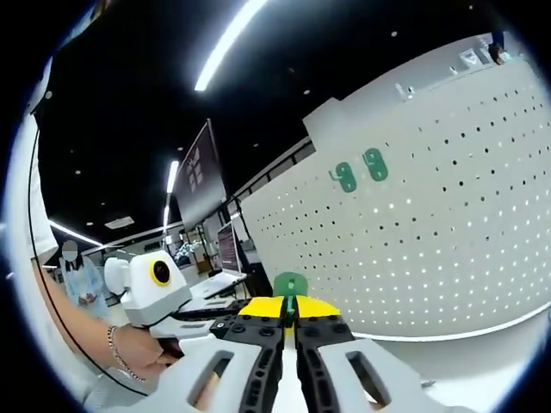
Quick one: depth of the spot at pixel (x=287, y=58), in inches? 65.1 inches.
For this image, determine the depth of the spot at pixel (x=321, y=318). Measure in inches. 3.0 inches.
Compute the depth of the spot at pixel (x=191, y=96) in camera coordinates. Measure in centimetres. 171.0 centimetres.
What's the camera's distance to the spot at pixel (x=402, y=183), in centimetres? 19.6 centimetres.
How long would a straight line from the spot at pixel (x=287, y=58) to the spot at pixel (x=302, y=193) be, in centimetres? 227.3 centimetres.
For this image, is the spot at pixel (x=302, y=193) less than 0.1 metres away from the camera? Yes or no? No.
